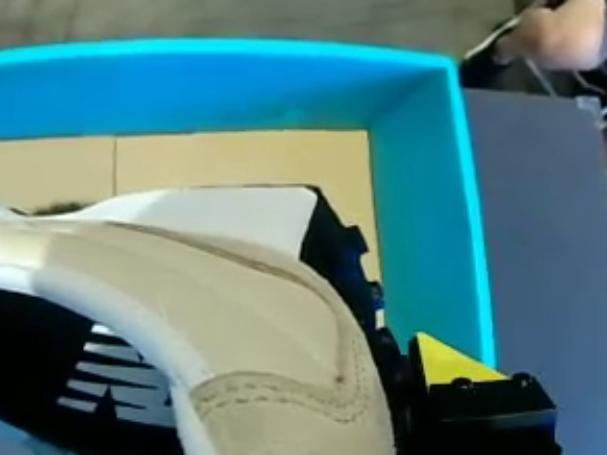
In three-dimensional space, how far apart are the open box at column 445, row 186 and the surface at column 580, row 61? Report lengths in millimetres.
Roughly 812mm

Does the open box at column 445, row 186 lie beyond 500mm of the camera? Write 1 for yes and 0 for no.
0

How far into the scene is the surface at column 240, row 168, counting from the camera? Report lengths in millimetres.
Roughly 343mm

